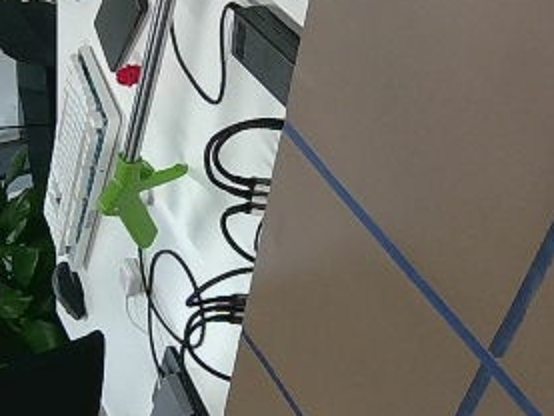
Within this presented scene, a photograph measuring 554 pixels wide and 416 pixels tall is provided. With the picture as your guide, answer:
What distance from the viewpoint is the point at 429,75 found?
0.54m

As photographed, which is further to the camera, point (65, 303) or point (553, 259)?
point (65, 303)

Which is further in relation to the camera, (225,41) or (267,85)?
(225,41)

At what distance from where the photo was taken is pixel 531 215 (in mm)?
497

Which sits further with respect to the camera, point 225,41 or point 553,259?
point 225,41

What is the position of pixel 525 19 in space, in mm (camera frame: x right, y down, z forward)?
(121, -92, 465)

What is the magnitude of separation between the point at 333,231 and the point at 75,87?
668 millimetres

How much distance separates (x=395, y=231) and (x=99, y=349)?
1.728ft

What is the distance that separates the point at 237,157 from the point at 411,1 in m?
0.39

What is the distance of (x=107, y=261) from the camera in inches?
55.27

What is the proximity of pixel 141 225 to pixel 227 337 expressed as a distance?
0.16 meters

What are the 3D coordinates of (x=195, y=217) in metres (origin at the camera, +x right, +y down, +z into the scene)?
(-0.094, 0.010, 1.064)

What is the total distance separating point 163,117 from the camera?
3.512 feet

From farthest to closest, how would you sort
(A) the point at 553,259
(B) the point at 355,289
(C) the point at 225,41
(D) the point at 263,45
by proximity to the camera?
(C) the point at 225,41 → (D) the point at 263,45 → (B) the point at 355,289 → (A) the point at 553,259

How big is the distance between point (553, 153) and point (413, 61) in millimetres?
111

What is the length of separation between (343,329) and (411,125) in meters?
0.19

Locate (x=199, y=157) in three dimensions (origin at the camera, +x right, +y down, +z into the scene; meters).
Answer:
(-0.086, -0.056, 1.015)

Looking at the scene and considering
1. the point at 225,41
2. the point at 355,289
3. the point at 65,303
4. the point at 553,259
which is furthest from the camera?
the point at 65,303

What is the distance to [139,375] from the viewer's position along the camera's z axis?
139.5 centimetres

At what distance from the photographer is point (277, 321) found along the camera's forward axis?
2.590 feet

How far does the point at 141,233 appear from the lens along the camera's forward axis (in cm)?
106.3

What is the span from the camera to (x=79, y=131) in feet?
4.09

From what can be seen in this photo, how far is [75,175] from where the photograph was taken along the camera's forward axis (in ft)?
4.33
